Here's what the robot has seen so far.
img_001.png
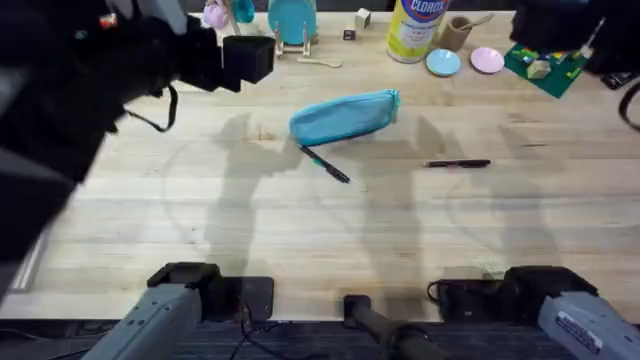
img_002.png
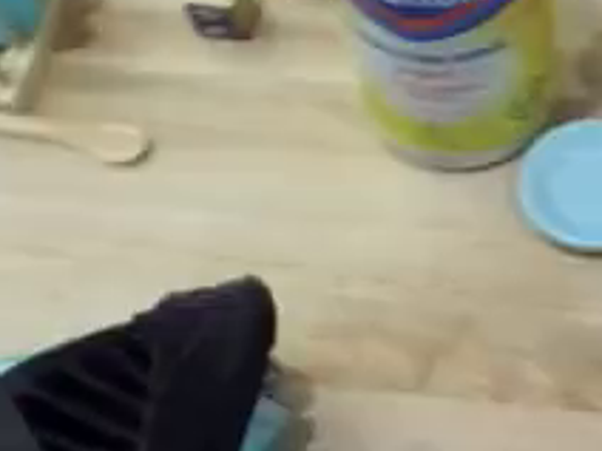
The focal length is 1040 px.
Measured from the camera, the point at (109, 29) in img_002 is 66 cm away.
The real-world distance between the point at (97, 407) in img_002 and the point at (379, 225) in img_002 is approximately 41 cm.
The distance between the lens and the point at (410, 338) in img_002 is 52 cm.
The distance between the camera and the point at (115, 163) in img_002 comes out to 60 cm.
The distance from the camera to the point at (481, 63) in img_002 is 48 cm.
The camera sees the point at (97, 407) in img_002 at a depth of 15 cm.
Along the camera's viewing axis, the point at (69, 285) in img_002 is 57 cm out.
